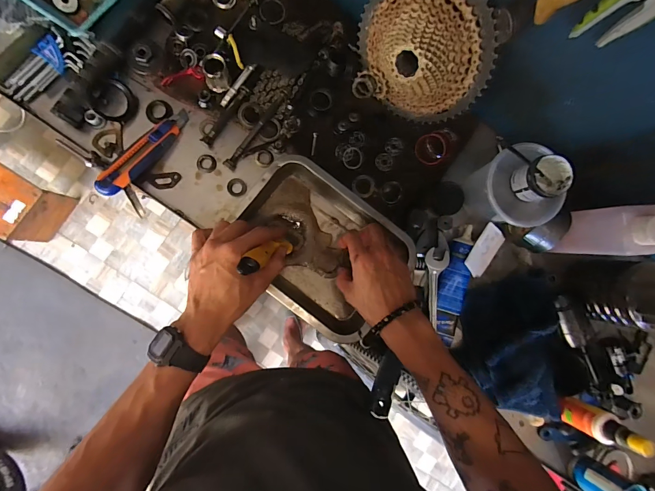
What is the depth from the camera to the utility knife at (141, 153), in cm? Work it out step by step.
Edges: (99, 194), (187, 113)
Real size parallel to the image plane ~ 17.2 cm
Size in pixels = sqrt((187 - 99)**2 + (194 - 113)**2) = 120 px
Focal length ~ 330 px
Distance = focal length * real size / size in pixels = 330 * 17.2 / 120 = 47.3 cm
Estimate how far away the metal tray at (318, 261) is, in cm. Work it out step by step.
Edges: (274, 163), (414, 270)
Real size parallel to the image plane ~ 26.2 cm
Size in pixels = sqrt((414 - 274)**2 + (270 - 163)**2) = 176 px
Distance = focal length * real size / size in pixels = 330 * 26.2 / 176 = 49.1 cm
